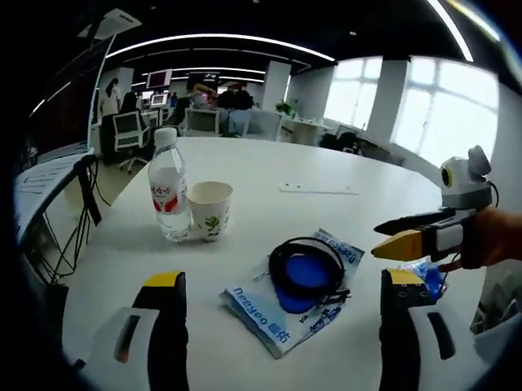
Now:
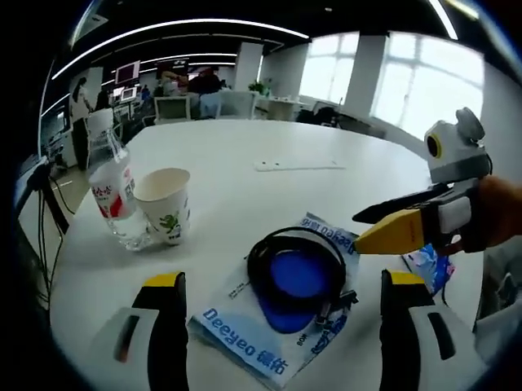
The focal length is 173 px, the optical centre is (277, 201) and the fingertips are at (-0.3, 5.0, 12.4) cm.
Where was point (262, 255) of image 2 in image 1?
[280, 255]
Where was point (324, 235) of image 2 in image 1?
[330, 246]
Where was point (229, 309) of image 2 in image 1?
[252, 289]
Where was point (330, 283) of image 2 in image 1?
[330, 281]
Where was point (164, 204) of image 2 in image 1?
[209, 208]
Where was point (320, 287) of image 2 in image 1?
[322, 283]
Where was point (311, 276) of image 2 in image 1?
[316, 274]
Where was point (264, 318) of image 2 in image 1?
[277, 299]
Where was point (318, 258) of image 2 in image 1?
[323, 262]
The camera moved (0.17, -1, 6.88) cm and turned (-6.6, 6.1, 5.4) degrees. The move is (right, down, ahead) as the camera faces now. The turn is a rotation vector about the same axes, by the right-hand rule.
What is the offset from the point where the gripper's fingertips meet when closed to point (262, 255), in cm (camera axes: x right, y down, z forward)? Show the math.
In image 1: (280, 255)
Lens distortion: small
Without the rotation = (280, 255) rotated by (6.6, -6.1, -5.4) degrees = (266, 234)
Parallax in y = 234 - 255 = -21 px
Pixels from centre = 234 - 201 = 33 px
Depth = (focal length * move down - pixels from centre * move ahead) / parallax = (173 * (-1) - 33 * 6.88) / (-21) = (-173 - 227.04) / (-21) = -400.04 / (-21) = 19.0 cm
Right of the camera ≈ -1.7 cm
Down from the camera ≈ 6.3 cm
From the fingertips = (right, down, depth) - fingertips = (-1.7, 6.3, 19.0) - (-0.3, 5.0, 12.4) = (-1.4, 1.3, 6.6) cm
Would closing now pinch that exact spot? no
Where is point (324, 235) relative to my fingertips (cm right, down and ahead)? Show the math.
In image 1: (330, 246)
Lens distortion: too large to triangulate
Depth ≈ 21.4 cm
Right of the camera ≈ 6.0 cm
Down from the camera ≈ 4.5 cm
From the fingertips = (right, down, depth) - fingertips = (6.0, 4.5, 21.4) - (-0.3, 5.0, 12.4) = (6.3, -0.5, 9.0) cm
Would closing now pinch that exact spot? no
